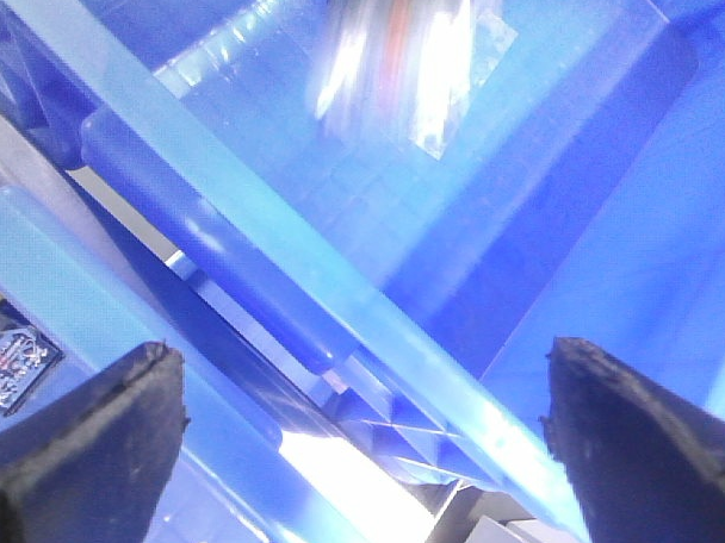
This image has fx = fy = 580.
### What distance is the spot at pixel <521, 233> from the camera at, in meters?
About 0.387 m.

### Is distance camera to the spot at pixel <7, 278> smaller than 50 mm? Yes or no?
No.

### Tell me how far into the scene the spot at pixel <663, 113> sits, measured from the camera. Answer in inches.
About 17.7 in.

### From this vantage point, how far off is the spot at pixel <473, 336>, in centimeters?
About 35.9 cm.

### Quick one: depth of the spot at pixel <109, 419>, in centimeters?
About 7.9 cm.

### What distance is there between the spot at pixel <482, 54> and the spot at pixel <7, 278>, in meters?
About 0.361 m.

